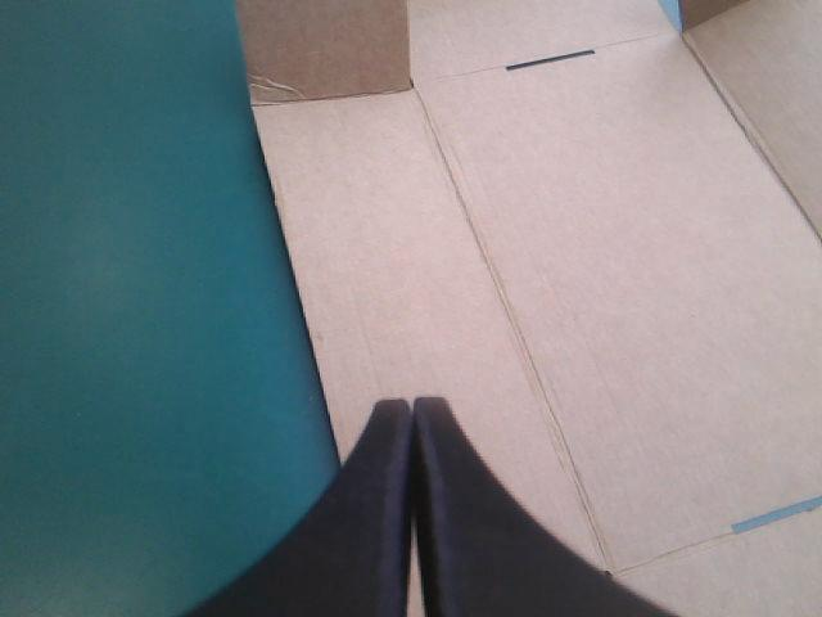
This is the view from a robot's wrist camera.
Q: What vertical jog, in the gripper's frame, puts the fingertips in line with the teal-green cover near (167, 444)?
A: 8.6 cm down.
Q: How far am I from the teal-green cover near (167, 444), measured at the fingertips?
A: Roughly 17.9 cm.
